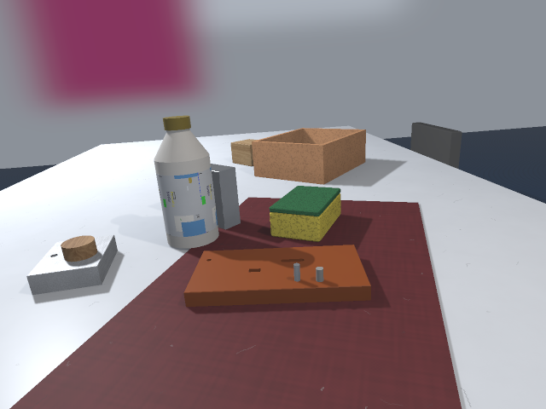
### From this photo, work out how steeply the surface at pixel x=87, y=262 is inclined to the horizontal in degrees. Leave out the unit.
3

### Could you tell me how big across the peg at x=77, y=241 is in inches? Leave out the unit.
1.3

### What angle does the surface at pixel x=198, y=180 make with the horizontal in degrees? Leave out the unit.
90

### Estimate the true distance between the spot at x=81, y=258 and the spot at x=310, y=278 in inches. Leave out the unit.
9.3

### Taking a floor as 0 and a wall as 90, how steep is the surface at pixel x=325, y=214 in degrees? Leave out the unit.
89

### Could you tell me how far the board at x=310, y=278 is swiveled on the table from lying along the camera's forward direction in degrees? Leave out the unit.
87

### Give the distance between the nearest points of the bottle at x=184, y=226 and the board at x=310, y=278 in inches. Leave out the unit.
1.8

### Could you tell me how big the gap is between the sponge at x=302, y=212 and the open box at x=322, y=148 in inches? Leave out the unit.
5.7

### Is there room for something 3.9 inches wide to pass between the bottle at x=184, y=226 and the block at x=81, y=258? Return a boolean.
False

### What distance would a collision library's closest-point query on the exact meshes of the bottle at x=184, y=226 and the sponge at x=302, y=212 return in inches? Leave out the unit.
2.6

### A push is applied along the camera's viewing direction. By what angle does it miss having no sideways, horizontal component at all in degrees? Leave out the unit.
71

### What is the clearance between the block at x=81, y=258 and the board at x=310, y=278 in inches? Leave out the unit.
3.9

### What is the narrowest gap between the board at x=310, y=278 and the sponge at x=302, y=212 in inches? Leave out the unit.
1.5

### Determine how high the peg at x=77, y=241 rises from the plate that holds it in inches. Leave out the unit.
0.6

